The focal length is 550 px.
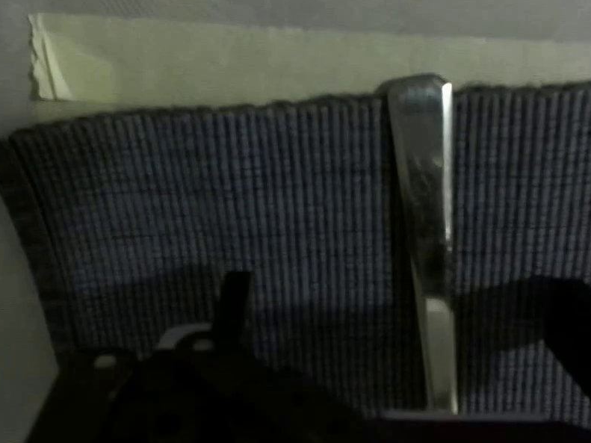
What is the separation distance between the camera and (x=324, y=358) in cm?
17.5

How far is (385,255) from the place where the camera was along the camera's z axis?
0.163 m

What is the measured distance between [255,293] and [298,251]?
0.063 feet

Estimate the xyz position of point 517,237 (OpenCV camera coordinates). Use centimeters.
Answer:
(6.3, 0.5, 15.5)

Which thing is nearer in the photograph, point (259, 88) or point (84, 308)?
point (259, 88)

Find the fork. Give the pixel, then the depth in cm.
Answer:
(424, 186), 15.3 cm

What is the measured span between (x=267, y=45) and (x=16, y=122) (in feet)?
0.261

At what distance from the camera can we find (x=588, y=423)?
0.171m

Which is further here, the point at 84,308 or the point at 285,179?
the point at 84,308

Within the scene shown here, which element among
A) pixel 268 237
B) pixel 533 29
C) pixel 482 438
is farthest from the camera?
pixel 268 237

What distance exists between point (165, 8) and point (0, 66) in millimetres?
53

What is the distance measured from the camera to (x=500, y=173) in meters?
0.150

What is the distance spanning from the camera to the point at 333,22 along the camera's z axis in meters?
0.146

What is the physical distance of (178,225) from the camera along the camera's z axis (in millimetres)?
167

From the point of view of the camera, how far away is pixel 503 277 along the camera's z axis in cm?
15.9

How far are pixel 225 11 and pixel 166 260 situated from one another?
0.248 feet

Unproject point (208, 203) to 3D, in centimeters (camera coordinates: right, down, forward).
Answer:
(-2.5, -0.5, 16.2)

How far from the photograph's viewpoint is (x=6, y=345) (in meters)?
0.193
